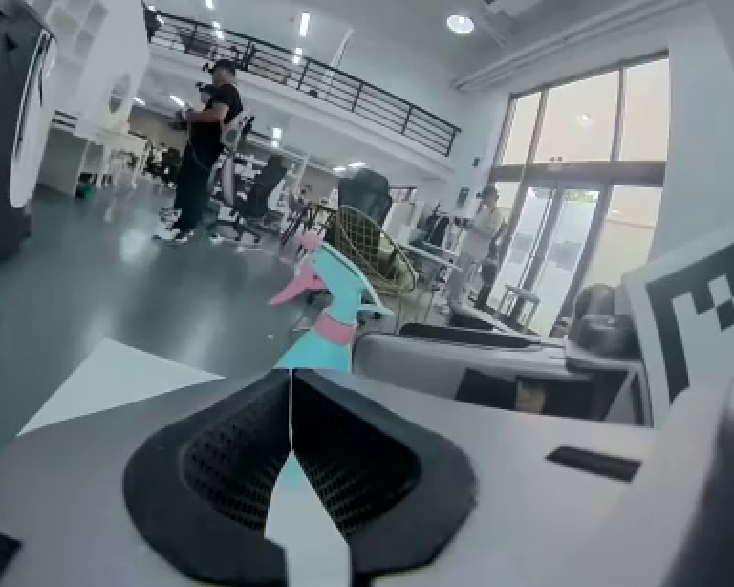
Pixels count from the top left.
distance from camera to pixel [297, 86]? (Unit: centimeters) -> 469.5
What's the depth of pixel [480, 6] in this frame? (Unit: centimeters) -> 376.0
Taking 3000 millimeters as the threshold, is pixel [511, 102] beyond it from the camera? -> yes
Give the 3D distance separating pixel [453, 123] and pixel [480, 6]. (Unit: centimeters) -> 253.5
